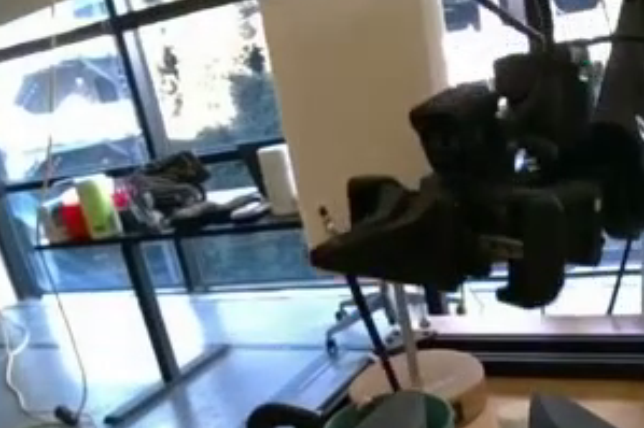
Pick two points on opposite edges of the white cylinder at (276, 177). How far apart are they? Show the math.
True span ≈ 21.2 cm
Edges: (272, 148), (283, 213)
Apparent span = √((283 - 272)² + (213 - 148)²) = 66 px
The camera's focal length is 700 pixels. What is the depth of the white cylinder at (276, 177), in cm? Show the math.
Depth = focal length × true span / apparent span = 700 × 21.2 / 66 = 224.8 cm
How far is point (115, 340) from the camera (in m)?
3.82
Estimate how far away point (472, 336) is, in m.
0.83
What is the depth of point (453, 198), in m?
0.40
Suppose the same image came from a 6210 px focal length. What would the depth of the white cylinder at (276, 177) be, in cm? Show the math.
Depth = focal length × true span / apparent span = 6210 × 21.2 / 66 = 1994.7 cm
